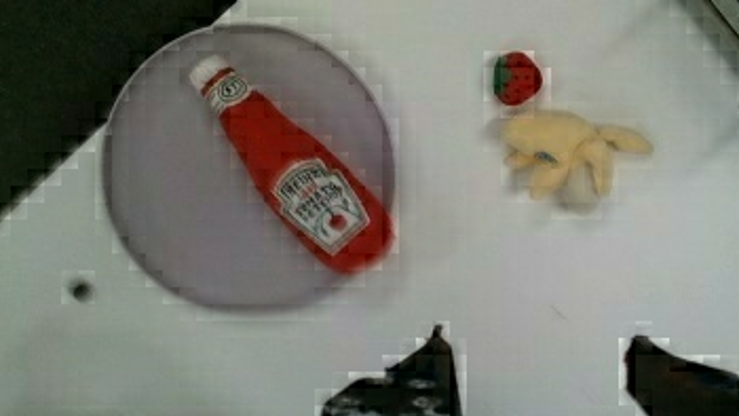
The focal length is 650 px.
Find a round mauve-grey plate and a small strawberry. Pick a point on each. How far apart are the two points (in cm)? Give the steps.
Round mauve-grey plate: pixel (159, 231), depth ≈ 53.8 cm
Small strawberry: pixel (516, 77), depth ≈ 54.3 cm
Gap in the image plane ≈ 32.3 cm
Depth gap = 54.3 - 53.8 = 0.5 cm
Distance = sqrt(gap in the image plane^2 + depth gap^2) = sqrt(32.3^2 + 0.5^2) = 32.3 cm
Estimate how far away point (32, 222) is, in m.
0.549
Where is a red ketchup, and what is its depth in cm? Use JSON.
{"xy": [292, 188], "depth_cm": 49.2}
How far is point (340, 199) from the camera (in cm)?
49.6
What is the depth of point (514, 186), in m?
0.560
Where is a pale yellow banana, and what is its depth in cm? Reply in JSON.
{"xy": [566, 159], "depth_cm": 54.0}
